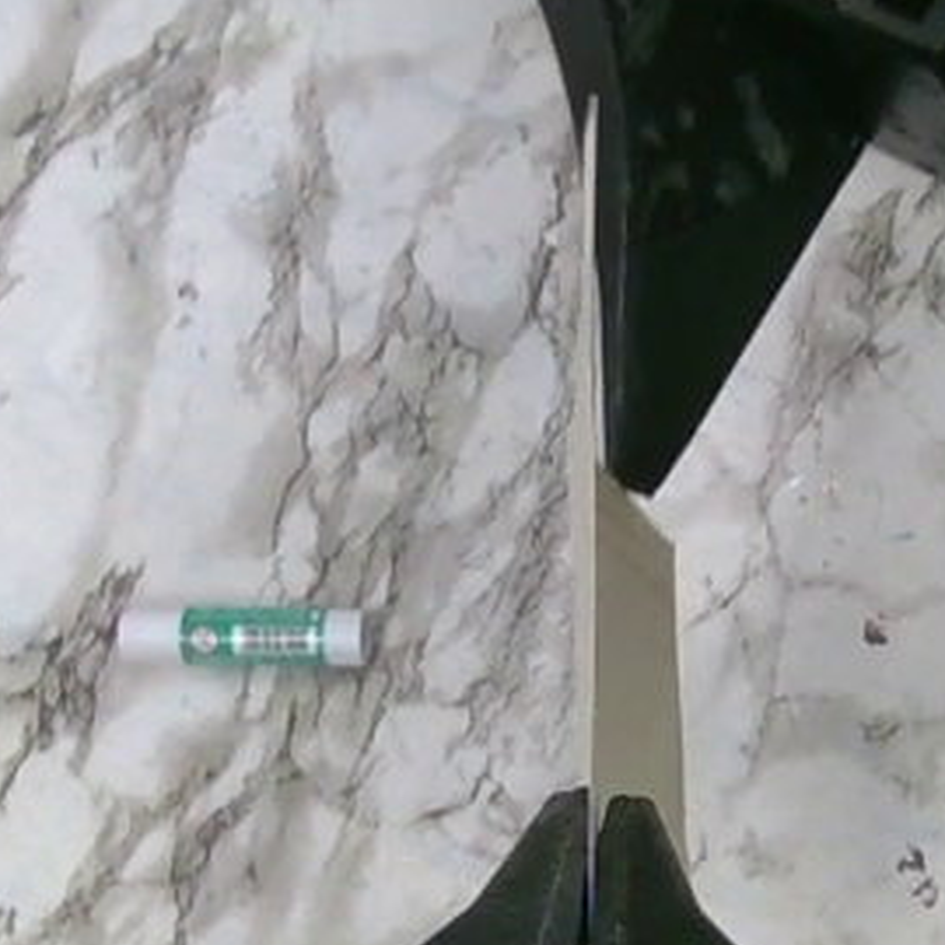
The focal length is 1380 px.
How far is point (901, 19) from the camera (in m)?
0.198
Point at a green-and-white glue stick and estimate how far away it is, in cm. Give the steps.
Pixel: (152, 635)
Endpoints: (117, 637), (365, 637)
Span in the image = 365 - 117 = 248 px
Physical span ≈ 8.5 cm
Distance = focal length * physical span / span in the image = 1380 * 8.5 / 248 = 47.3 cm
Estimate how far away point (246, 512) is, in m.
0.483
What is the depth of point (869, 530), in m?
0.489
